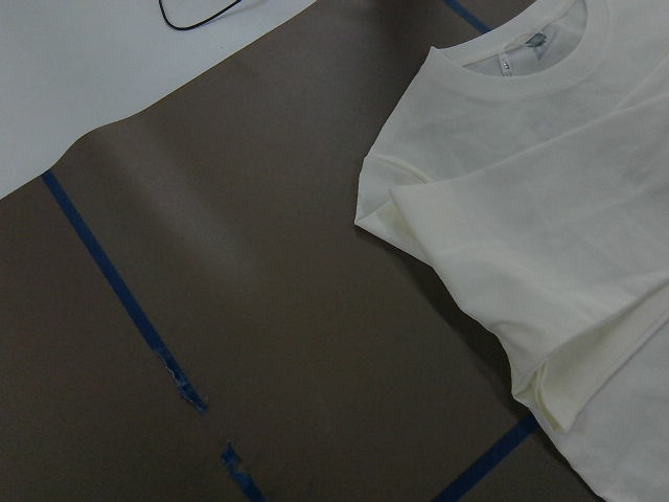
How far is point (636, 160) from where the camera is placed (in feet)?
1.29

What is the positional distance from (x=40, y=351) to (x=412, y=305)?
0.28 m

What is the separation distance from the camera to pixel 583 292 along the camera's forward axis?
0.35m

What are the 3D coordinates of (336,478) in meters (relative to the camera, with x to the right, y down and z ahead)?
(0.001, 0.149, 0.322)

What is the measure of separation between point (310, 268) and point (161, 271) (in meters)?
0.12

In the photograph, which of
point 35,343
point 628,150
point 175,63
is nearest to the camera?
point 35,343

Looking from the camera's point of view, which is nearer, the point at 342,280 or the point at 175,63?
the point at 342,280

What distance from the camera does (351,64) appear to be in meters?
0.45

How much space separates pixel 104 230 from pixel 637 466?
0.42 m

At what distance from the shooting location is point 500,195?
390 mm

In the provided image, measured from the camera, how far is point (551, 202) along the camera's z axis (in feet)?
1.26

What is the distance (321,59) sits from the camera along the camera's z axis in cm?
45.3

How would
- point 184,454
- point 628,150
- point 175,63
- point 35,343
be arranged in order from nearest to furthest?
point 184,454 → point 35,343 → point 628,150 → point 175,63

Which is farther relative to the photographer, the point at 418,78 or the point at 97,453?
the point at 418,78

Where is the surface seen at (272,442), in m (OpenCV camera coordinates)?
(-0.043, 0.129, 0.333)

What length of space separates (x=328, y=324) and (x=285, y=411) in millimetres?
68

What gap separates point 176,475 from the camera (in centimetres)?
32.8

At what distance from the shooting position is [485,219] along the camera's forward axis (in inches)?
15.00

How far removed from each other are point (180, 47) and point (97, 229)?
31.8 centimetres

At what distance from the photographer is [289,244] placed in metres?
0.39

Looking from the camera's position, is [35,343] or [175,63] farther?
[175,63]

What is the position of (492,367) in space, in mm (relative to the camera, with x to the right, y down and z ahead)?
(112, 81, 345)

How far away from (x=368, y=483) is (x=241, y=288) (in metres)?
0.17
